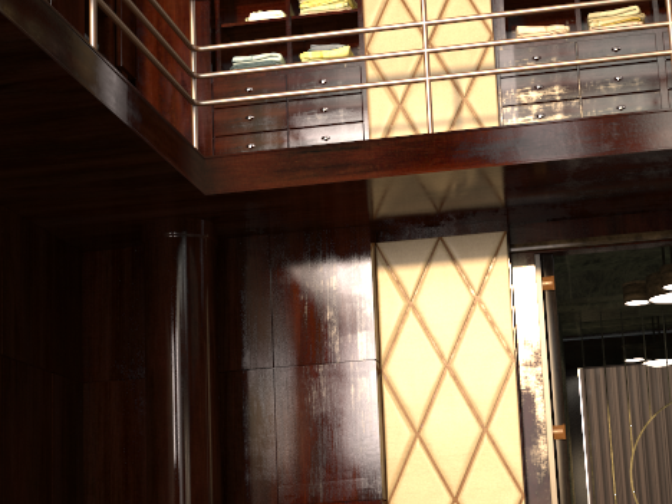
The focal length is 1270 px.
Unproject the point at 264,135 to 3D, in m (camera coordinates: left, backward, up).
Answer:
(0.33, -6.08, 0.54)

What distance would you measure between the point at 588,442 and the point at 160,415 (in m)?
2.93

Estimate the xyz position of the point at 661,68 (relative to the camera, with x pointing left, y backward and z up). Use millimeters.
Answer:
(-1476, -5756, 833)

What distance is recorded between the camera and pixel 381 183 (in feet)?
16.8

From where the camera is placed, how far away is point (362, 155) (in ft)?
16.7

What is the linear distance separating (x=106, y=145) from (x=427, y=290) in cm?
170

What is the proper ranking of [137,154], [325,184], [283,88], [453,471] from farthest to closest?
[283,88] > [453,471] > [325,184] > [137,154]

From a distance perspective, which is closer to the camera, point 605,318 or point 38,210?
point 38,210

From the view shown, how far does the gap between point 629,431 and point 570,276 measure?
0.96 metres

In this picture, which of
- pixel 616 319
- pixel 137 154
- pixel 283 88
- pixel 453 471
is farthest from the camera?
pixel 616 319

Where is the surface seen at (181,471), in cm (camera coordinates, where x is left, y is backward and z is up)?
(63, -523, -90)

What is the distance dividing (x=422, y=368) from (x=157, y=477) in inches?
48.7

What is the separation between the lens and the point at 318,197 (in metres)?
5.28

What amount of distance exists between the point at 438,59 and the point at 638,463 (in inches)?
107

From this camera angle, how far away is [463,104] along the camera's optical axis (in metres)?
5.85

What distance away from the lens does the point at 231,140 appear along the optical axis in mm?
6114

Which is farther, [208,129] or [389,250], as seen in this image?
[208,129]

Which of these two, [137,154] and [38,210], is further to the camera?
[38,210]

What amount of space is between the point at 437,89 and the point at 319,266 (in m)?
0.99

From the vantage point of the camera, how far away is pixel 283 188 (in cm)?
515

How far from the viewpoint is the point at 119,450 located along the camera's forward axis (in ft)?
18.7

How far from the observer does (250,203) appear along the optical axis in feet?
17.5

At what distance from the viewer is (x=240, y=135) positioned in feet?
20.1
